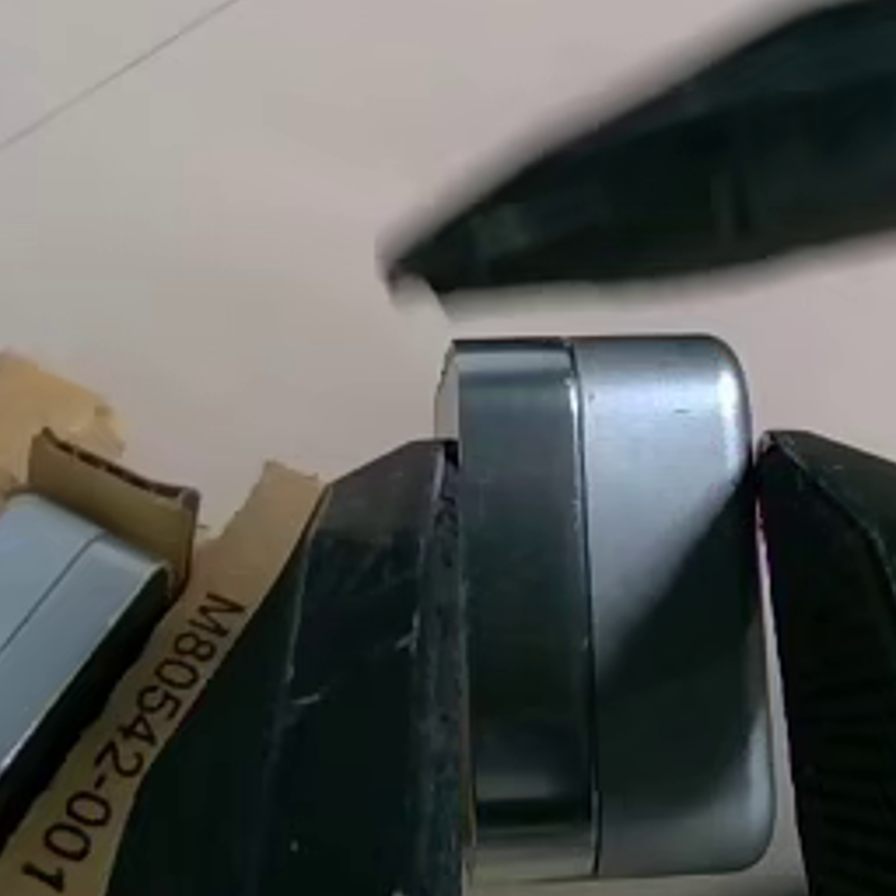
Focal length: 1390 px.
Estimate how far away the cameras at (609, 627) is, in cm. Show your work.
True span ≈ 4.0 cm
Endpoints: (590, 339), (627, 877)
Apparent span = sqrt((627 - 590)^2 + (877 - 339)^2) = 539 px
Depth = focal length * true span / apparent span = 1390 * 4.0 / 539 = 10.3 cm
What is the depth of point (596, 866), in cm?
10.2
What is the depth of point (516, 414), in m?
0.10
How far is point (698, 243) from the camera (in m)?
0.12
